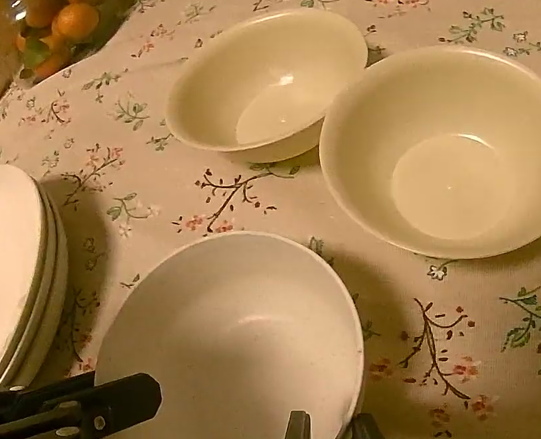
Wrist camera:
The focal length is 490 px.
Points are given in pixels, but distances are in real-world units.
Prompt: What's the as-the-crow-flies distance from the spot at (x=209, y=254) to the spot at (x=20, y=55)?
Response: Approx. 43.2 centimeters

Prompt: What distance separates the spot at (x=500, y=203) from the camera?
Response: Approx. 22.2 centimeters

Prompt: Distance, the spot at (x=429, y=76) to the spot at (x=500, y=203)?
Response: Approx. 7.2 centimeters

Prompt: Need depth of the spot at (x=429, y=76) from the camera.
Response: Approx. 23.0 centimeters

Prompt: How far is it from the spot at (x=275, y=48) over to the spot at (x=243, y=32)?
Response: Approx. 2.3 centimeters

